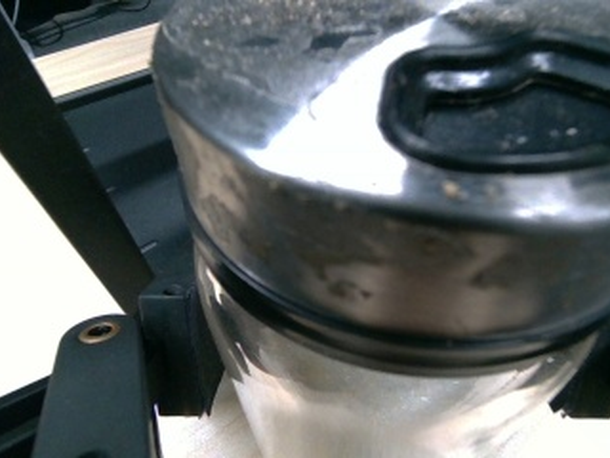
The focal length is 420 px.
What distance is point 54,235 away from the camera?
0.712 ft

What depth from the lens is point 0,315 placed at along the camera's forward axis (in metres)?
0.187

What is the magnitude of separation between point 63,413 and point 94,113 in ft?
0.847

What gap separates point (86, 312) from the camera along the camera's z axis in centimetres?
18.5

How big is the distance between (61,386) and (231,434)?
0.105 metres

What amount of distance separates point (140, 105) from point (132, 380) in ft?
0.826

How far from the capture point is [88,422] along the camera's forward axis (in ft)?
0.172

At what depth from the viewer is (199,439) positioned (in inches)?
5.83

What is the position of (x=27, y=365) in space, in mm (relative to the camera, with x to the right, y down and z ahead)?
(-110, 54, 170)

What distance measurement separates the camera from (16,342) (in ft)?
0.583

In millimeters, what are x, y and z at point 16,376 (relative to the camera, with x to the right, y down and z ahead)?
(-112, 58, 167)

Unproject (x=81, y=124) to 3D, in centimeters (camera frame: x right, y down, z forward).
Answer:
(-13.7, -6.4, 26.2)

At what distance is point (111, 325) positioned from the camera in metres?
0.070

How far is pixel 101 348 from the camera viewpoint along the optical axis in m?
0.065

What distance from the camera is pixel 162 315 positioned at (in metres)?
0.073
